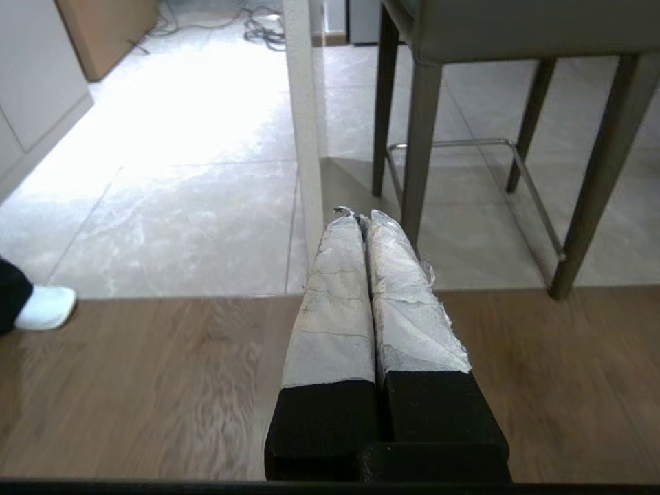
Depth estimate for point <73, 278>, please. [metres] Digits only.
1.071
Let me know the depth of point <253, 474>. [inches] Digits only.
28.4
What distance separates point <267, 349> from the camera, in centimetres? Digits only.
90.0
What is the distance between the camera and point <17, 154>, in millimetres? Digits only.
1394
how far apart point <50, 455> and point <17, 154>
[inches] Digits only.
41.5
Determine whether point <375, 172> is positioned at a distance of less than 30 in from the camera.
no
